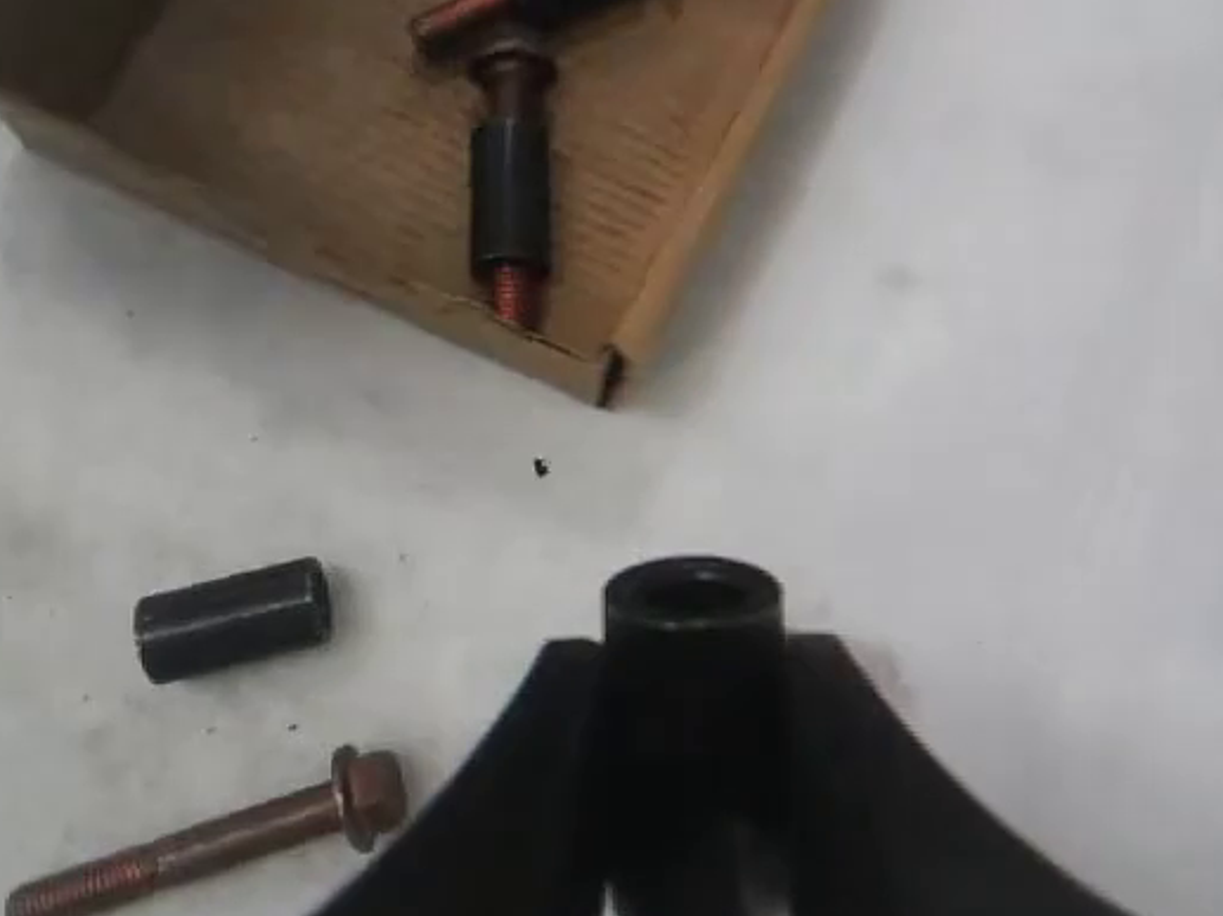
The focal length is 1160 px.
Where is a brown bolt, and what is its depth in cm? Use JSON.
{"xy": [360, 805], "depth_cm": 22.1}
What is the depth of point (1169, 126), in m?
0.297
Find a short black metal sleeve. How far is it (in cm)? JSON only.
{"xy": [254, 616], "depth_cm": 22.7}
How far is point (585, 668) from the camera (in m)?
0.107
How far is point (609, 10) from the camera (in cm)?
28.8
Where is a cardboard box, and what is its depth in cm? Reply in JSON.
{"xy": [197, 43], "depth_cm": 27.5}
